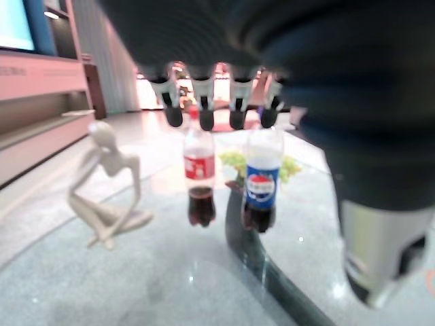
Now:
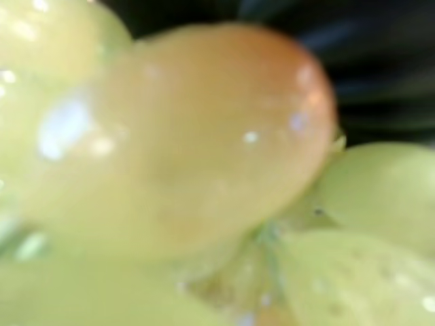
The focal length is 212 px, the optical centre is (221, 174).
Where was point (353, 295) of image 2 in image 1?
out of view
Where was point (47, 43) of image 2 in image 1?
out of view
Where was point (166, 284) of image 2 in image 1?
out of view
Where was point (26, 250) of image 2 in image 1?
out of view
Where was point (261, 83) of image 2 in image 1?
out of view
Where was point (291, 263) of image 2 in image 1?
out of view
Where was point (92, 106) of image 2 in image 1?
out of view
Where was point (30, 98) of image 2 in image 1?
out of view
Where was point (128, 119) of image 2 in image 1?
out of view
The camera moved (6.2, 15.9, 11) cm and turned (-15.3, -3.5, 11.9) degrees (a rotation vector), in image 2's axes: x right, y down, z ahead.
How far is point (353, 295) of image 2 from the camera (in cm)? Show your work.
Same point in image 1: out of view, so can't triangulate
Estimated depth ≈ 6.1 cm
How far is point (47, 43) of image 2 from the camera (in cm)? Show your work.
Same point in image 1: out of view, so can't triangulate
Estimated depth ≈ 6.4 cm
